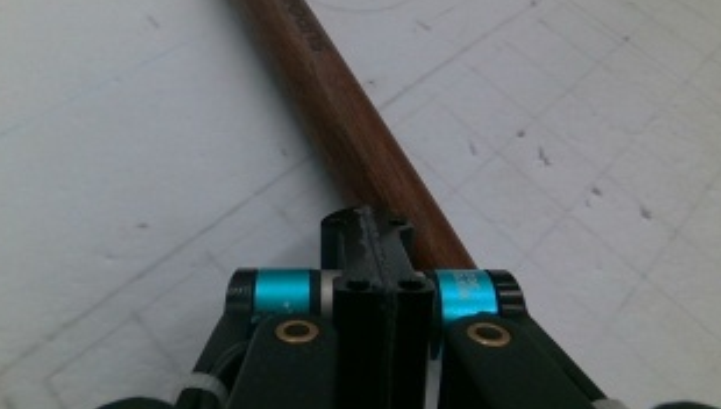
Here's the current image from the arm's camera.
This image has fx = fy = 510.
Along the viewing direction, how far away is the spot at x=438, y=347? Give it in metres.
around 0.080 m
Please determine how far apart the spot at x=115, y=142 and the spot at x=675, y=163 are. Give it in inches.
around 6.2 in
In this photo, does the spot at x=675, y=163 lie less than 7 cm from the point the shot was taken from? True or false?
false
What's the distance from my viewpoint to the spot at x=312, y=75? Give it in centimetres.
around 10.7 cm
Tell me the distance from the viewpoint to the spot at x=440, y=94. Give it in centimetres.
around 15.2 cm
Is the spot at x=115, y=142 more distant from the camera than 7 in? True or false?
false
